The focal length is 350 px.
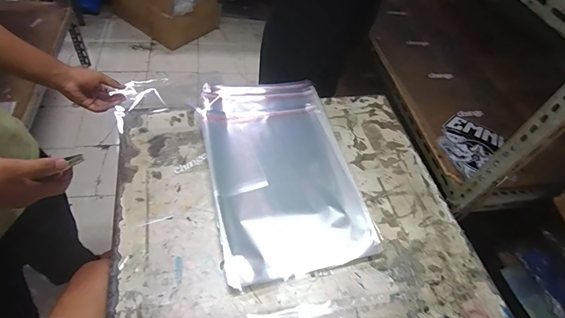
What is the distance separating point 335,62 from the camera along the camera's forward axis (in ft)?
3.438

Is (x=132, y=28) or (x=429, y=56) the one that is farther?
(x=132, y=28)

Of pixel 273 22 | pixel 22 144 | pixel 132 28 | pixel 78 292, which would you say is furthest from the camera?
pixel 132 28

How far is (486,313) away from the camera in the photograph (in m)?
0.659

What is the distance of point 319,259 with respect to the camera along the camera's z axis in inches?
26.94

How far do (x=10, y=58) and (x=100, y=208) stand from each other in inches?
38.18

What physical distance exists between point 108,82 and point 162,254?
0.467 metres

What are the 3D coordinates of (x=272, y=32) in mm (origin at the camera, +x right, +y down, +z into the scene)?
(-31, -387, 1081)

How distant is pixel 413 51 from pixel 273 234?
76.7 cm

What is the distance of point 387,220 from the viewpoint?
76.6 cm

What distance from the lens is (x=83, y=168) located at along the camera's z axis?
169.1 centimetres

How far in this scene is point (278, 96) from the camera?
95.8cm

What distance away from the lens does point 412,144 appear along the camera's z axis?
0.922 metres

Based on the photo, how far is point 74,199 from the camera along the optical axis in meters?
1.535

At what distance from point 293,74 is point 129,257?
675mm

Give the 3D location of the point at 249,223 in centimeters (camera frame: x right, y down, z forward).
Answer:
(-6.7, 12.9, 71.2)

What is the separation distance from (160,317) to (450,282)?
21.37 inches

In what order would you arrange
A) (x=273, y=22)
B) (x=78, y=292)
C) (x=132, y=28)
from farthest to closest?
(x=132, y=28) > (x=273, y=22) > (x=78, y=292)

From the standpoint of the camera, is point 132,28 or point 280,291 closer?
point 280,291

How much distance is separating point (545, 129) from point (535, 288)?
1.649 feet

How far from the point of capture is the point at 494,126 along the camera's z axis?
36.68 inches

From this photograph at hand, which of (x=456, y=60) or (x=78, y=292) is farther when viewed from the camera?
(x=456, y=60)

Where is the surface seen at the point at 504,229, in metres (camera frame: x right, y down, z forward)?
(0.580, 0.185, 0.923)
